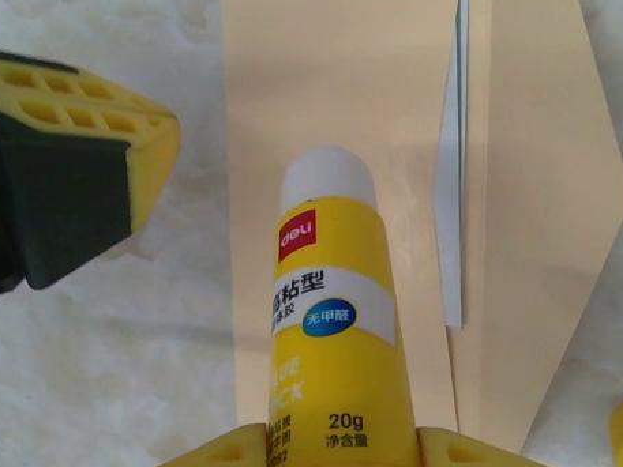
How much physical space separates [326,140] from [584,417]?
14.1cm

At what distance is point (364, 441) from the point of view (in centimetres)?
7.3

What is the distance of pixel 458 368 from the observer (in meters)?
0.202

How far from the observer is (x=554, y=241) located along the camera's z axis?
0.604 ft

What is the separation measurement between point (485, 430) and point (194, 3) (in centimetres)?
21.5

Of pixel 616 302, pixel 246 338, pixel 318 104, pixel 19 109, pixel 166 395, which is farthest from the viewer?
pixel 166 395

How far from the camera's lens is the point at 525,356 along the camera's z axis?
192 millimetres

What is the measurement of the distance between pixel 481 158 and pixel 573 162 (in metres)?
0.030

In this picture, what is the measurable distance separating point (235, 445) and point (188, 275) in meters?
0.179

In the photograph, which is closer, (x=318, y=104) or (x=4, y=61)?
(x=4, y=61)

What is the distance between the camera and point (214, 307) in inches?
9.86

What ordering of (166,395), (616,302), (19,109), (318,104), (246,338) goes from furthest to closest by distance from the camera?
1. (166,395)
2. (246,338)
3. (318,104)
4. (616,302)
5. (19,109)

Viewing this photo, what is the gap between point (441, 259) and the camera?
0.200 metres

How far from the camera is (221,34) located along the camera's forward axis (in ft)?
0.766

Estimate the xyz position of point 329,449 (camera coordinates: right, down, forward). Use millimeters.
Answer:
(2, 30, 73)

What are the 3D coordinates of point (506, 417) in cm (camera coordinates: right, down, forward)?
(7.4, 6.9, 19.7)

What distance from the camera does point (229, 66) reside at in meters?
0.233

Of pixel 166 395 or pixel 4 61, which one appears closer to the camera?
pixel 4 61

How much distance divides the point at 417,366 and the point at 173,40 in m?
0.177

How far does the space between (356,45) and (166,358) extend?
17.2cm

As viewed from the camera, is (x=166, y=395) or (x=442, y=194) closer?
(x=442, y=194)

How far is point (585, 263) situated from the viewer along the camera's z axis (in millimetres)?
181

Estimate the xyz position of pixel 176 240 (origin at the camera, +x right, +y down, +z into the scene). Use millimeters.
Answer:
(-64, 3, 256)
